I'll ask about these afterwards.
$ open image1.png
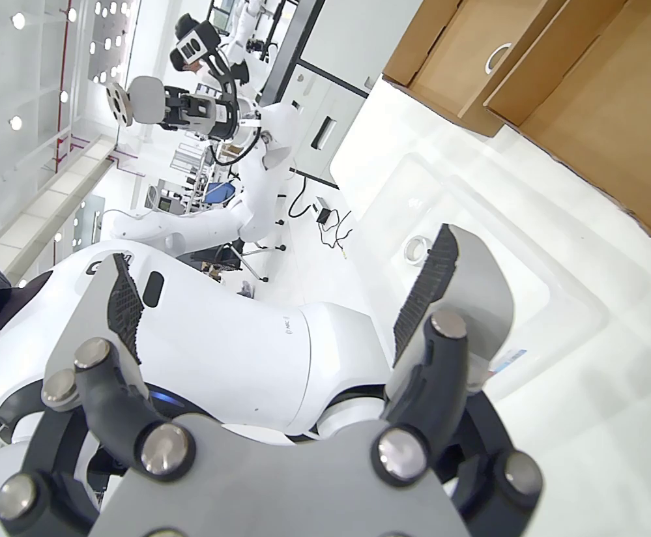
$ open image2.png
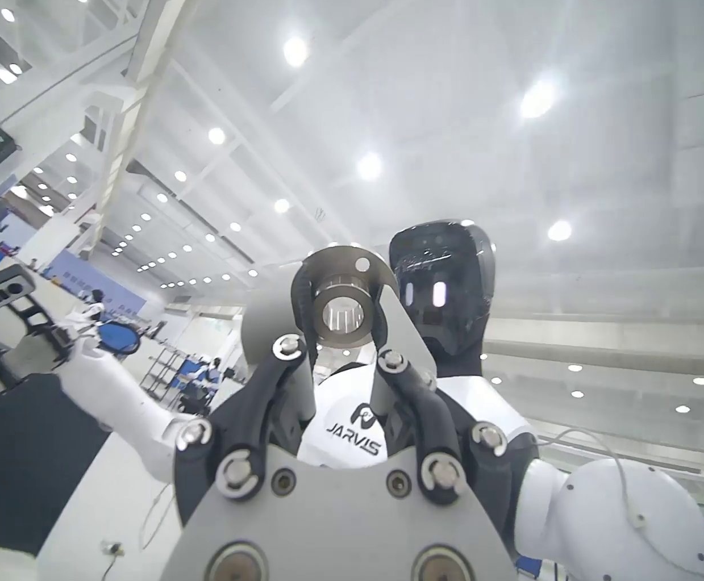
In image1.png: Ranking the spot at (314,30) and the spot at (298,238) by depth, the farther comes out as the spot at (298,238).
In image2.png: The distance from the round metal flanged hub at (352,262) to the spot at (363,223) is 5790mm.
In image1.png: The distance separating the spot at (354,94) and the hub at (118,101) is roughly 871mm.
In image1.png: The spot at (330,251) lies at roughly 2664mm from the camera.
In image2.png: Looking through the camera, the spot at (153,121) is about 5294mm away.
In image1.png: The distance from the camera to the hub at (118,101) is 348mm.
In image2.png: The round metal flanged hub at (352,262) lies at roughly 132mm from the camera.
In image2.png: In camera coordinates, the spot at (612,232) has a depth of 4292mm.
